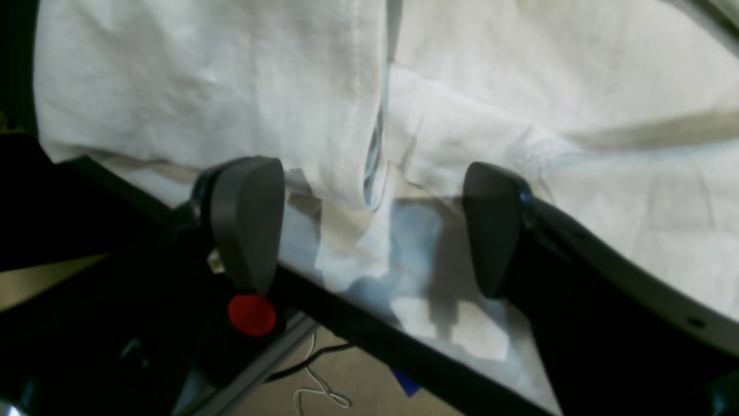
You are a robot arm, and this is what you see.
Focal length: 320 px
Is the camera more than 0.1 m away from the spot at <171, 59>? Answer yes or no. Yes.
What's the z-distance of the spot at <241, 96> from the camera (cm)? Roughly 13.6 cm.
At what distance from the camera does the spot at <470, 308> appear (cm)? Roughly 12.1 cm.
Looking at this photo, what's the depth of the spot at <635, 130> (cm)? Roughly 9.4 cm.
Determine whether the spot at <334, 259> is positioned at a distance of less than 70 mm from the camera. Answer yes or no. No.
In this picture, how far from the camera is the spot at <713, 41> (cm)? Roughly 8.4 cm.
